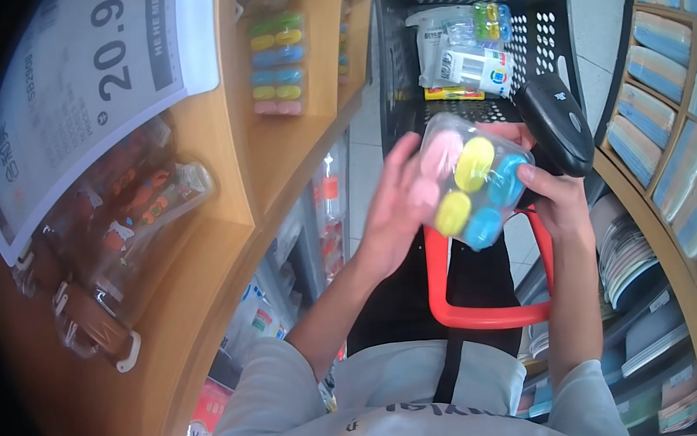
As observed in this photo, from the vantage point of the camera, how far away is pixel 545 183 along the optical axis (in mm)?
180

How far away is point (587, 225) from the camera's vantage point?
18.9 centimetres

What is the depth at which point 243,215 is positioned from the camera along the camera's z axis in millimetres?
299

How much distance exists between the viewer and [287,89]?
0.493 meters

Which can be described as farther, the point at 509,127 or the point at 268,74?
the point at 268,74

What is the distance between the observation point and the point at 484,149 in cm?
20.7

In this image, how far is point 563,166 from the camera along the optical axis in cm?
16.6

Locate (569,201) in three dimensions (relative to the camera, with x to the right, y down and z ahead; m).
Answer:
(0.195, -0.015, 0.174)

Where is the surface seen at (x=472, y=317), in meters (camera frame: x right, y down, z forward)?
(0.178, 0.148, 0.336)

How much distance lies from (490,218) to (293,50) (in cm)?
47.3

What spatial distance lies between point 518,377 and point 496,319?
23.0 centimetres

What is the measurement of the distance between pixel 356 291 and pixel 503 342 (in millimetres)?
338

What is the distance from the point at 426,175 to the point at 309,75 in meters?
0.438

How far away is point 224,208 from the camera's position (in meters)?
0.301

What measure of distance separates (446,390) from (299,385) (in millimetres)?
245

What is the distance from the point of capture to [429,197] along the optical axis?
265 mm

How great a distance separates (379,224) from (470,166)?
0.107 m

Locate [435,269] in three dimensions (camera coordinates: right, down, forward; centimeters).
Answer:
(13.7, 8.1, 39.7)

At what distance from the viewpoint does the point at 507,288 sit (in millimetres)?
522
